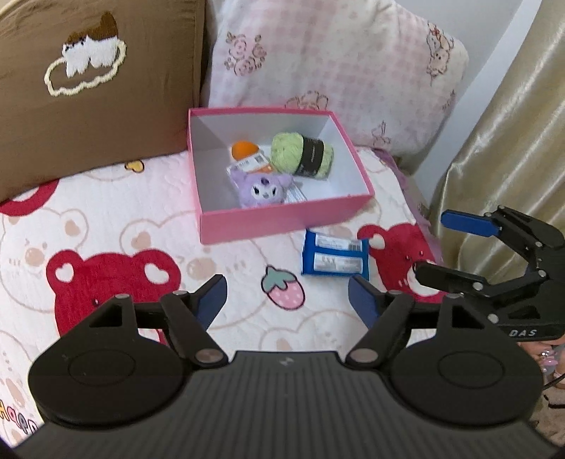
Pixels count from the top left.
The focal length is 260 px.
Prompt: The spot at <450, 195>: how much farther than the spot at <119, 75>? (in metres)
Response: 0.420 meters, approximately.

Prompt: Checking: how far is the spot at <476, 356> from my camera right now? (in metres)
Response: Roughly 0.050 meters from the viewpoint.

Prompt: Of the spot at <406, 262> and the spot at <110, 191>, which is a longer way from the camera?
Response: My answer is the spot at <406, 262>.

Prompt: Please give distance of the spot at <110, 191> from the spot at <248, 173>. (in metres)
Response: About 0.256 meters, straight-line.

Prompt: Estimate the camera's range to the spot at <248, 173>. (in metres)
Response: 0.459 meters from the camera.

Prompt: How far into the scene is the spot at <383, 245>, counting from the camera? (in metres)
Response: Depth: 0.509 meters.

